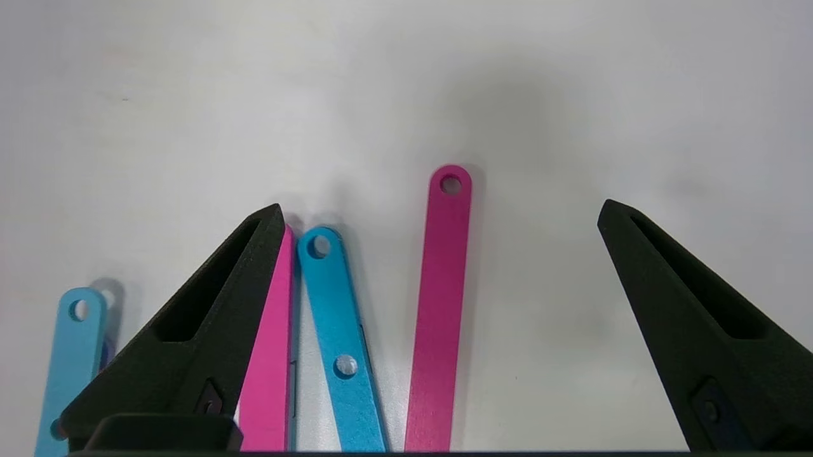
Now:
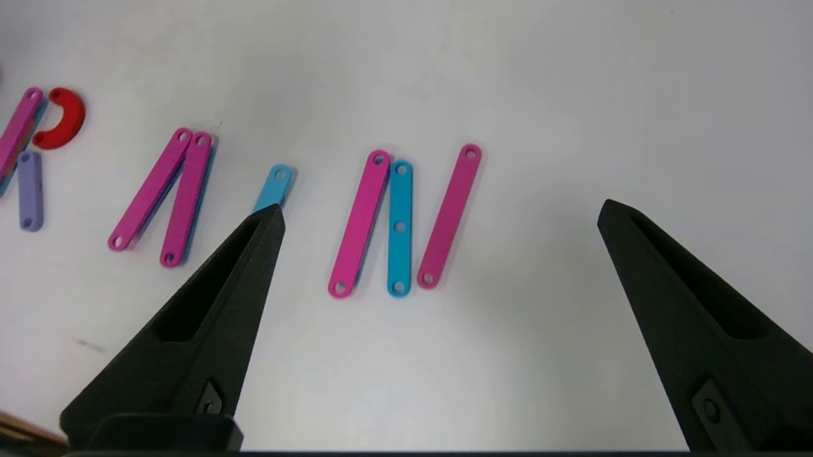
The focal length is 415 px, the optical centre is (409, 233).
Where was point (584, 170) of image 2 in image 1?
[674, 167]
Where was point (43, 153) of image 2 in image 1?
out of view
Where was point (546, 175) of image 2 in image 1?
[604, 194]
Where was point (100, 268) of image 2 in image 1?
out of view
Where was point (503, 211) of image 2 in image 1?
[537, 286]
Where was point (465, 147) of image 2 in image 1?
[438, 173]
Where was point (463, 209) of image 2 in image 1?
[461, 303]
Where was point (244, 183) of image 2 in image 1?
[24, 332]
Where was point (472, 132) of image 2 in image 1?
[438, 135]
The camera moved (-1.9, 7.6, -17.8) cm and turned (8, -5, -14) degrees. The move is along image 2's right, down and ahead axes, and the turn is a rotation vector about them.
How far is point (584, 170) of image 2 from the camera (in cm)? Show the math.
Match in image 1: (674, 167)
Lens distortion: small
Without the rotation = (674, 167) rotated by (-8, 5, 14) degrees = (729, 297)
Parallax in x = 729 − 584 = 145 px
Pixels from centre = 729 − 409 = 320 px
Depth = (focal length × move right − pixels from centre × move ahead) / parallax = (415 × (-1.9) − 320 × (-17.8)) / 145 = (-788.5 − (-5696)) / 145 = 4907.5 / 145 = 33.8 cm
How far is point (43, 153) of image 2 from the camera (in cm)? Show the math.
Match in image 1: out of view, so can't triangulate
Estimated depth ≈ 42.1 cm
